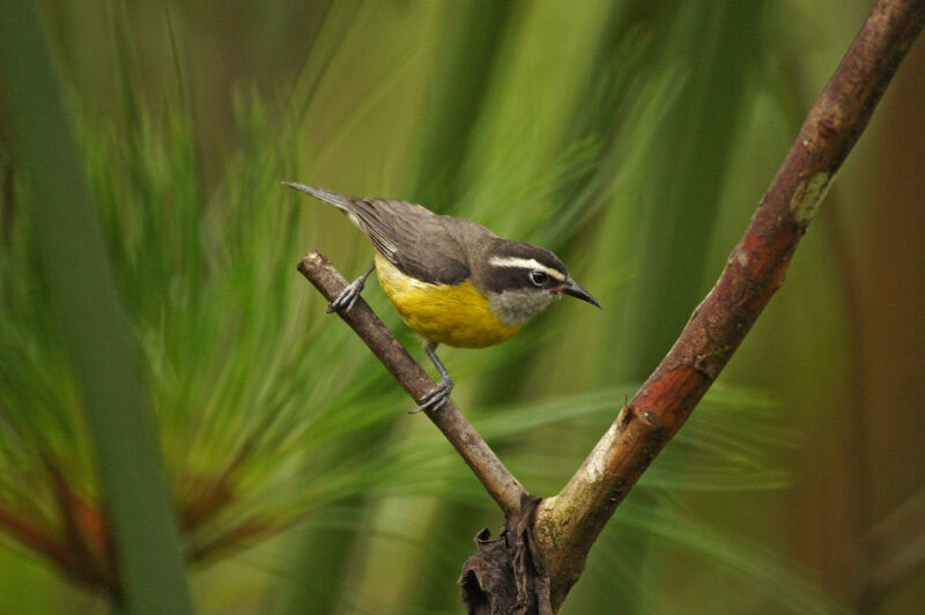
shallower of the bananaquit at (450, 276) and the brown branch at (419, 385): brown branch
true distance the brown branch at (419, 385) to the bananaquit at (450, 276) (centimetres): 13.0
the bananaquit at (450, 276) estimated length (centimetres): 11.6
